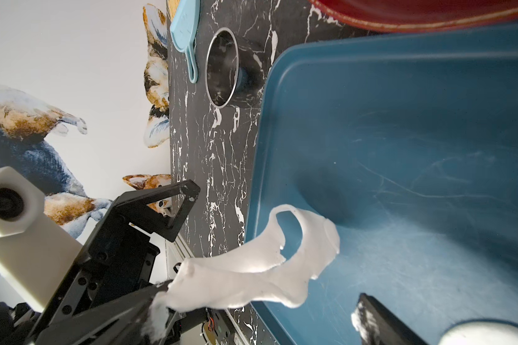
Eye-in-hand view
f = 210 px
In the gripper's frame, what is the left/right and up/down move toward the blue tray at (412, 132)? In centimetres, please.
8.9 right; 6.1 up
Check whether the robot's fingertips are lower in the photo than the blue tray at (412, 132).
yes
